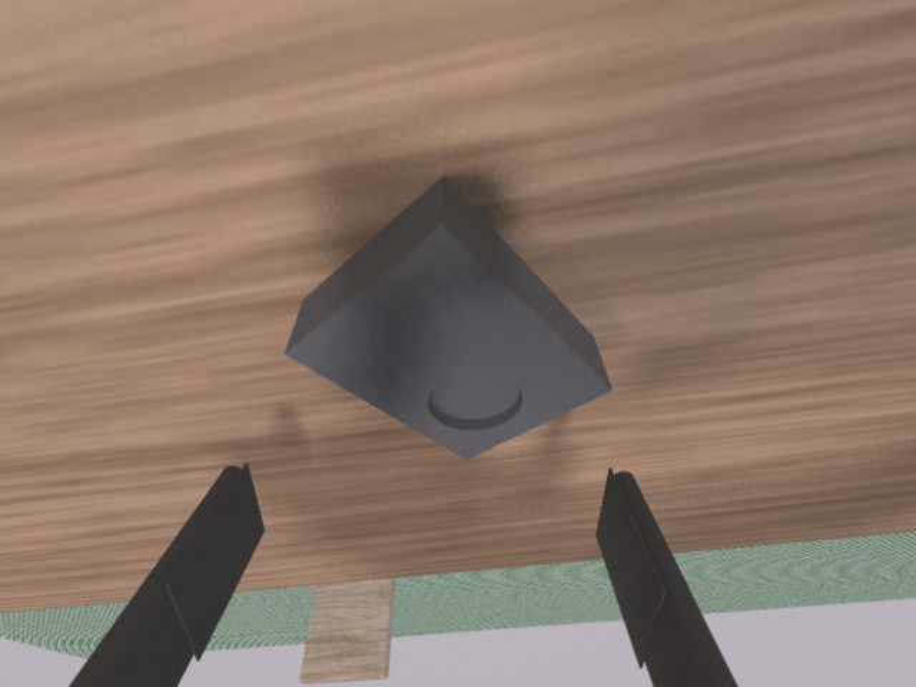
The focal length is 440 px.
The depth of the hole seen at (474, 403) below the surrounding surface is 0.4 centimeters.
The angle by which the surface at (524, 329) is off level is 0 deg.
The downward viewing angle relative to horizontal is 45 deg.
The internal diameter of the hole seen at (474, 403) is 2.4 centimeters.
